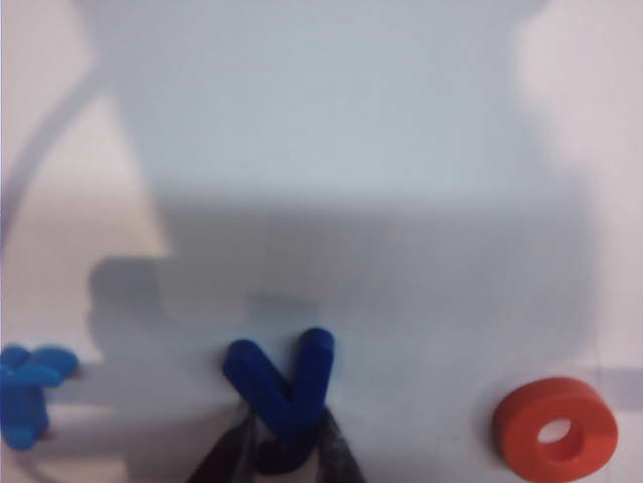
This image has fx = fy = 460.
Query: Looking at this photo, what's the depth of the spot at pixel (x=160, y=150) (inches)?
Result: Roughly 3.1 inches.
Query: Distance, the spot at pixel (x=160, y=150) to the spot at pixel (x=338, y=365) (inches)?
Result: Approximately 2.1 inches.
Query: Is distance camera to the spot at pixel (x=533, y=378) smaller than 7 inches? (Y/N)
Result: Y
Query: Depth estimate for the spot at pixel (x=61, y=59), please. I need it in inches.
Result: Roughly 2.9 inches.
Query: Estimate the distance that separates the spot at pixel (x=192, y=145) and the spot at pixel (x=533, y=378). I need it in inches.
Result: Looks like 3.2 inches.
